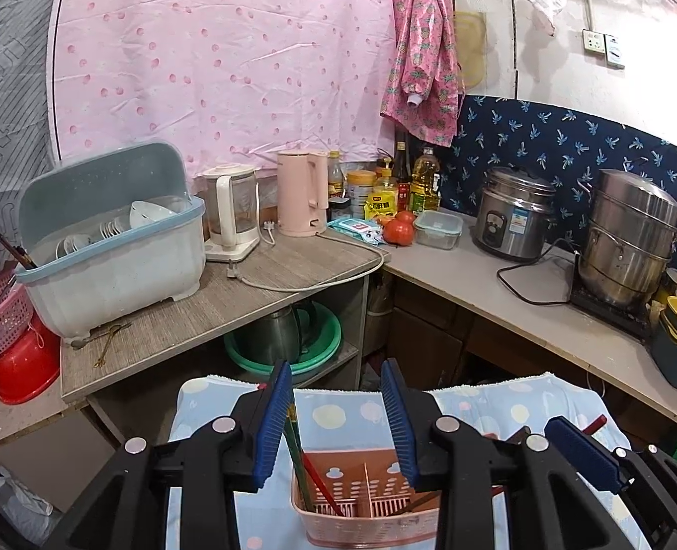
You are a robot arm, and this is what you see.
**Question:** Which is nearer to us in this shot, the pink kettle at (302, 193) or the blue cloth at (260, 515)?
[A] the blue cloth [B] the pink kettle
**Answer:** [A]

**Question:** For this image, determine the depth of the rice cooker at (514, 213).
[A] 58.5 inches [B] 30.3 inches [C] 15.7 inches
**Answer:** [B]

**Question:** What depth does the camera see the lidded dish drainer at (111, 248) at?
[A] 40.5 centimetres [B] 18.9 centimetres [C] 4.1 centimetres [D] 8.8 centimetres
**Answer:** [A]

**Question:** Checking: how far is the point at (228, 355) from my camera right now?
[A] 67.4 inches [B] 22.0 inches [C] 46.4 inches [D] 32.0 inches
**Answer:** [D]

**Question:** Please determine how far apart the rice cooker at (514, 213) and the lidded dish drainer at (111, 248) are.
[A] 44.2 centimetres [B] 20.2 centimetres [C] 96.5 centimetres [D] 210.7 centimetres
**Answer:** [C]

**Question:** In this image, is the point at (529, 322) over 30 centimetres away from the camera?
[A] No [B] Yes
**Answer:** [B]

